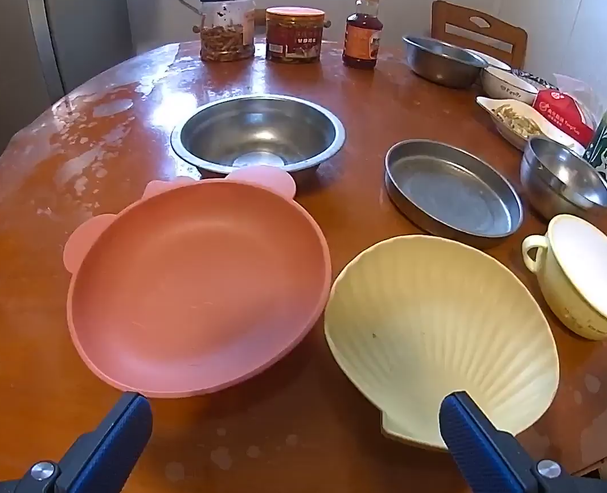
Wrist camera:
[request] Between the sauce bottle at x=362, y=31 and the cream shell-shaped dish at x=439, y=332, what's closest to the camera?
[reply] cream shell-shaped dish
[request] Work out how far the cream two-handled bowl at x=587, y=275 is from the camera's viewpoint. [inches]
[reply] 9.7
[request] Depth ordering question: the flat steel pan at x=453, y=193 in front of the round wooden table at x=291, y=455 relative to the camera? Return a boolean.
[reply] false
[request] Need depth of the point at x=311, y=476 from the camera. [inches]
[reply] 5.8
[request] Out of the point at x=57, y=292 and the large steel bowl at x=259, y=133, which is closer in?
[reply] point at x=57, y=292
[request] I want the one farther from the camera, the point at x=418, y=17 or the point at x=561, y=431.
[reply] point at x=418, y=17
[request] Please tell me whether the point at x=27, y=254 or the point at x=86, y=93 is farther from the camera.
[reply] point at x=86, y=93
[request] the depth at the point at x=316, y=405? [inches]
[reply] 6.8
